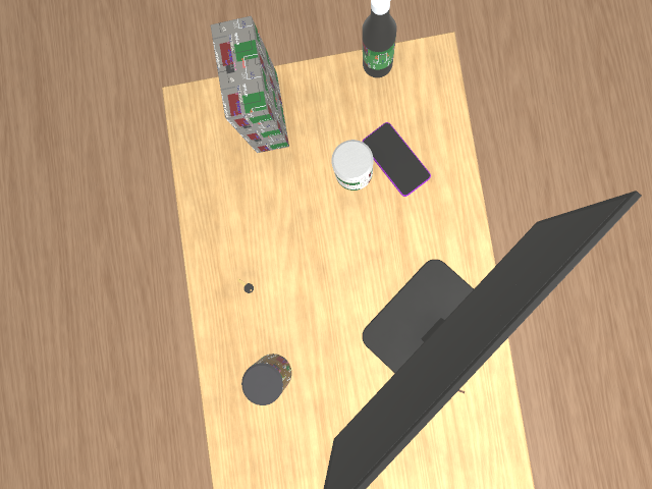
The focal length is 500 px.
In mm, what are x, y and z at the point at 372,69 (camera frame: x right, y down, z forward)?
(89, -338, 958)

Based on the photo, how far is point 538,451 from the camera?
5.347 ft

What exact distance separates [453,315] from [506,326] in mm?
272

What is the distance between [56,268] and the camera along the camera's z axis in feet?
5.931

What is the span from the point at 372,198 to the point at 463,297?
0.258 meters

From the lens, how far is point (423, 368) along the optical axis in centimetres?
70.0

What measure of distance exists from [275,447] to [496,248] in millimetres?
1055

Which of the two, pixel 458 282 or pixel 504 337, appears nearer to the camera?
pixel 504 337

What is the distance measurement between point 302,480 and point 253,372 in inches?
10.29

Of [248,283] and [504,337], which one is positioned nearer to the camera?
[504,337]

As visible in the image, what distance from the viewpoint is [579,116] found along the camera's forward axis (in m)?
1.684

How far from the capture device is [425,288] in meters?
0.950

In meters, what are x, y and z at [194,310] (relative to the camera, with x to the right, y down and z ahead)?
(-0.267, 0.133, 0.995)

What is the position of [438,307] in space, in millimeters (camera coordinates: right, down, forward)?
(214, 119, 945)

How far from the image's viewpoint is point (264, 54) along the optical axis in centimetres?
86.1

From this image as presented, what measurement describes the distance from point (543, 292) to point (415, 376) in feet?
0.797

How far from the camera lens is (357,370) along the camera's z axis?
0.961 meters

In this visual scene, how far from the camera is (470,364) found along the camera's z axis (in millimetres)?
540

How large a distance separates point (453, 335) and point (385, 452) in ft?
0.714

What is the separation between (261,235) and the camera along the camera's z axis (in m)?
0.993
